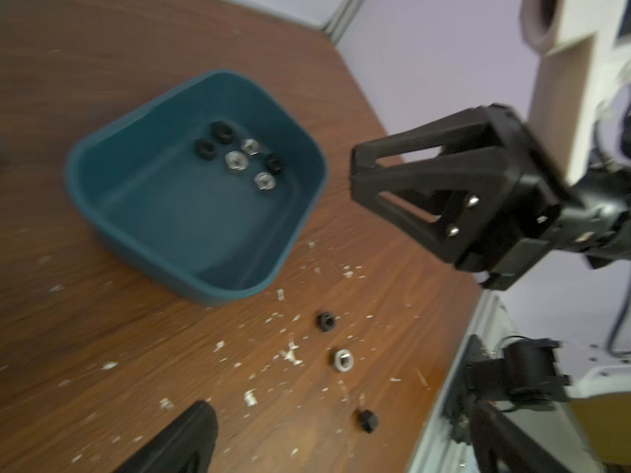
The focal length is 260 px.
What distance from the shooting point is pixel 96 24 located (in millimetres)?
338

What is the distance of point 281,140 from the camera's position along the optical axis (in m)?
0.388

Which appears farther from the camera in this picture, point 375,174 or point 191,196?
point 191,196

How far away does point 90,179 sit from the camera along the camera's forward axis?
0.727 ft

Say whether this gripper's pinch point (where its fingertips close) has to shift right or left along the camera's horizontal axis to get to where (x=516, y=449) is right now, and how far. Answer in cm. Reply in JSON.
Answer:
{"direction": "right", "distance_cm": 4.3}

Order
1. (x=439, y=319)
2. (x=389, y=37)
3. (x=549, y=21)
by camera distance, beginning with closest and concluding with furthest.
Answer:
(x=549, y=21) < (x=439, y=319) < (x=389, y=37)

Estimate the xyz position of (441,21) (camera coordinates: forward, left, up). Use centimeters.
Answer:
(56.7, -26.6, 41.9)

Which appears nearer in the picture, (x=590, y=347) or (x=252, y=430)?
(x=252, y=430)

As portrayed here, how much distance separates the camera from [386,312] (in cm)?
39.7

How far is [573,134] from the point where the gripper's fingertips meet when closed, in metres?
0.151

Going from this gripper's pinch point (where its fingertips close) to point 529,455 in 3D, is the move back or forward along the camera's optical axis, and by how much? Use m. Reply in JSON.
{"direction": "back", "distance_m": 0.032}

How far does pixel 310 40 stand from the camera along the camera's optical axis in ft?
2.086

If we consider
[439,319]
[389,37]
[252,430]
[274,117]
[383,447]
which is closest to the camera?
[252,430]

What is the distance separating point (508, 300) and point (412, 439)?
1.521 ft

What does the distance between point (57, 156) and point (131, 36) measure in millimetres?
187

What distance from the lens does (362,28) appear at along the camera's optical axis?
694 millimetres

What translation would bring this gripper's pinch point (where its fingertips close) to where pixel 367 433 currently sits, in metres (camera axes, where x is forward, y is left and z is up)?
(0.197, -0.052, -0.155)

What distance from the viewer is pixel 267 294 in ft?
0.995

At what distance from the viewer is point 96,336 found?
0.215m

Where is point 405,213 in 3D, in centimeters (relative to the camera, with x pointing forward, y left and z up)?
(15.6, -5.4, 1.2)

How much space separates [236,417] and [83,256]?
0.179m

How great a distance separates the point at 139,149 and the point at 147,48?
17.7 centimetres

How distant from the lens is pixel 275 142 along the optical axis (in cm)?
39.2

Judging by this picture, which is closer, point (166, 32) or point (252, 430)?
point (252, 430)

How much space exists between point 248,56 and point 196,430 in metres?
0.518

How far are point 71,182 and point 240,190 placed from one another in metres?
0.167

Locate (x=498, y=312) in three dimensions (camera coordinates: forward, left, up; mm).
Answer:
(597, -445, -173)
